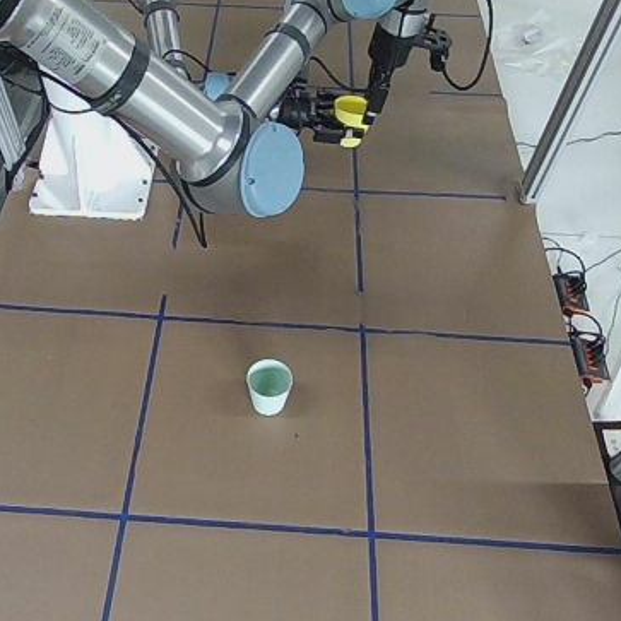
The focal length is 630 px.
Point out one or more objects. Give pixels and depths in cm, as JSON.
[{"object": "orange black connector block", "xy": [587, 337], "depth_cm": 129.7}, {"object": "clear plastic bag", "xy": [526, 41], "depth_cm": 196.1}]
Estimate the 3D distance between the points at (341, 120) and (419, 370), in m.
0.522
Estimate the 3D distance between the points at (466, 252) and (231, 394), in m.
0.608
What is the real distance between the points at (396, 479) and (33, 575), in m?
0.599
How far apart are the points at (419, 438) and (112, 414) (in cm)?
54.4
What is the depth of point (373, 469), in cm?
106.6
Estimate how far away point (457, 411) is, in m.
1.133
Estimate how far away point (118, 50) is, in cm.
66.7
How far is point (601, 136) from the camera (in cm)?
174.7
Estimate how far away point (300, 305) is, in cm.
127.1
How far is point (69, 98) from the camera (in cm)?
124.3
